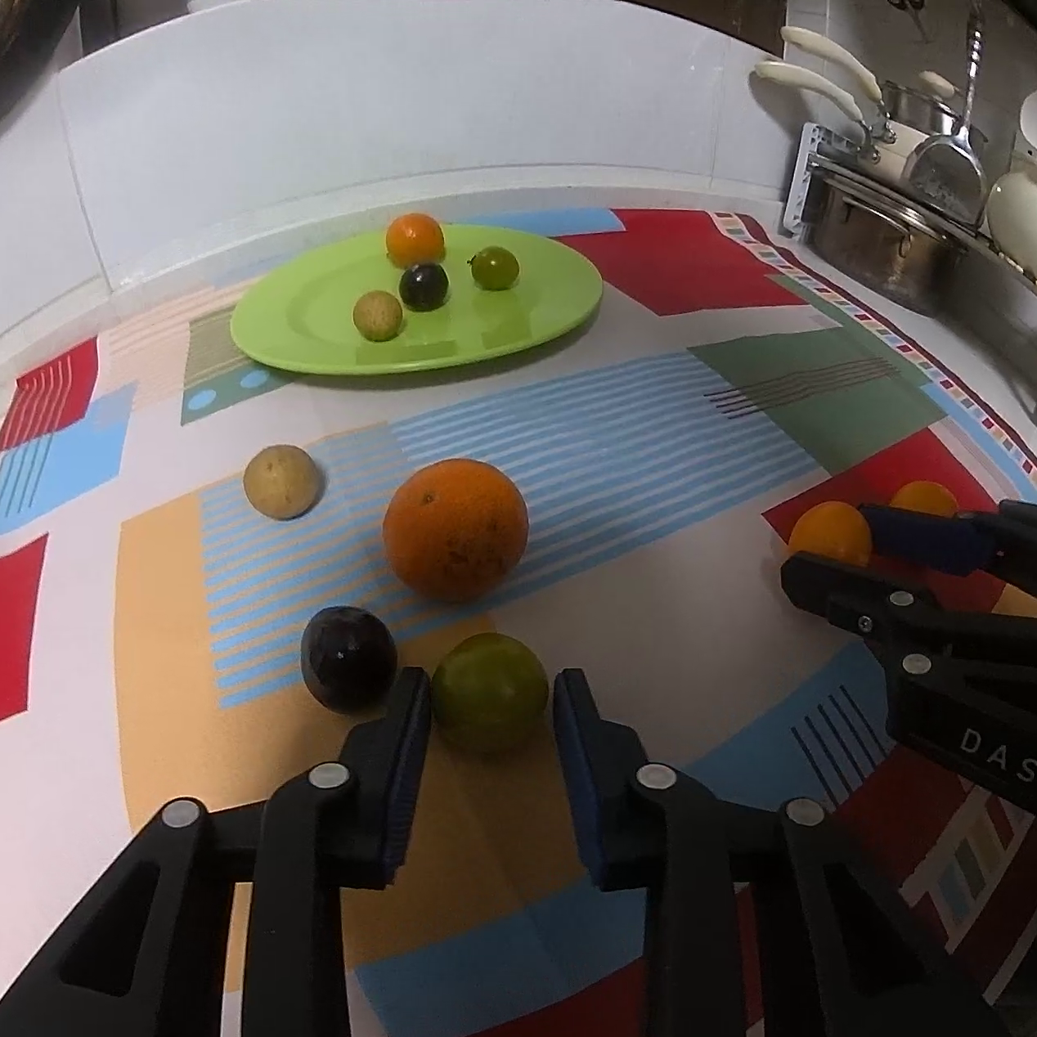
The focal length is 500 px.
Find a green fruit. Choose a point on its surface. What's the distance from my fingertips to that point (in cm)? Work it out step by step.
Where the fingertips would meet: pixel (490, 686), depth ~ 13.1 cm
Green fruit: pixel (490, 688), depth ~ 11.0 cm
Forward = object depth - fingertip depth = 11.0 - 13.1 = -2.1 cm
Right of the fingertips ~ 0.0 cm
Down from the fingertips ~ -0.5 cm
Straight-line distance = sqrt(forward**2 + right**2 + down**2) = sqrt((-2.1)**2 + 0.0**2 + (-0.5)**2) = 2.2 cm
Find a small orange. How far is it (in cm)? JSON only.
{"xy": [413, 241], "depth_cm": 28.0}
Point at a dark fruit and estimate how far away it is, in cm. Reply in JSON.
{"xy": [349, 651], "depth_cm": 11.9}
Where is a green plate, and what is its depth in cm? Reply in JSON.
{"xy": [294, 319], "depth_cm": 25.2}
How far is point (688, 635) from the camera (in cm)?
14.3
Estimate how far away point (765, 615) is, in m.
0.15
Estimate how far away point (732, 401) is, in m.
0.22
